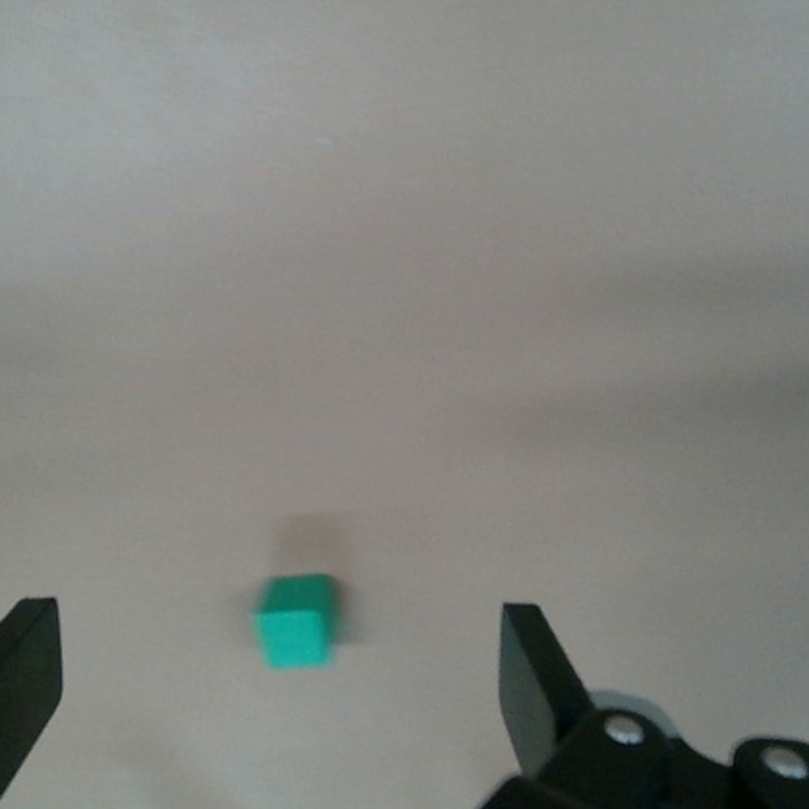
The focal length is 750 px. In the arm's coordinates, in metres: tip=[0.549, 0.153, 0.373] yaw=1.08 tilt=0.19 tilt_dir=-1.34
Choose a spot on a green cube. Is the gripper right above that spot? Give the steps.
Green cube: at (299, 624)
Spot straight below the gripper: (391, 307)
Gap right in the image ≈ -0.067 m
Gap up in the image ≈ -0.234 m
Image right, in the arm's axes = (cos(yaw), sin(yaw)) = (cos(1.08), sin(1.08)) = (0.471, 0.882)
Image up, in the arm's axes = (-sin(yaw), cos(yaw)) = (-0.882, 0.471)
Move = gap right · image right + gap up · image up = -0.067 · (0.471, 0.882) + (-0.234) · (-0.882, 0.471) = (0.175, -0.169) m
New position = tip + move = (0.549, 0.153) + (0.175, -0.169) = (0.724, -0.016) m
Length of the move = √(0.175² + (-0.169)²) = 0.243 m
Lined up (within 0.02 m)? 0.243 ≥ 0.02, so no
